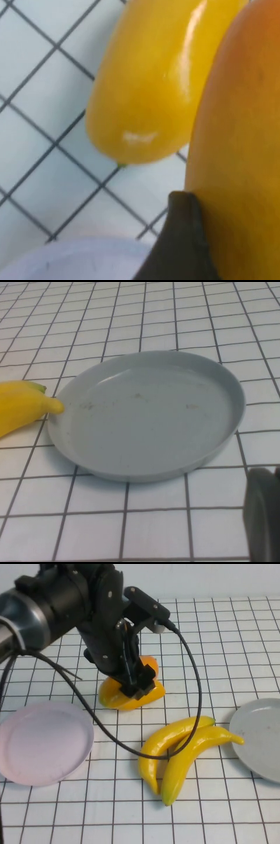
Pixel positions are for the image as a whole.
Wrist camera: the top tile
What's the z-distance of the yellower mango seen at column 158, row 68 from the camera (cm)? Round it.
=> 20 cm
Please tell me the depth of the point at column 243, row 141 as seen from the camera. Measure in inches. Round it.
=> 4 in
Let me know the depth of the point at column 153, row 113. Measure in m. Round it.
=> 0.20 m
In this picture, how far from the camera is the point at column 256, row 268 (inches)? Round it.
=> 4 in
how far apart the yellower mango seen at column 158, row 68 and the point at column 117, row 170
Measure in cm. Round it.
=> 9 cm
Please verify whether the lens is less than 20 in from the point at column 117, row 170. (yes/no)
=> Yes
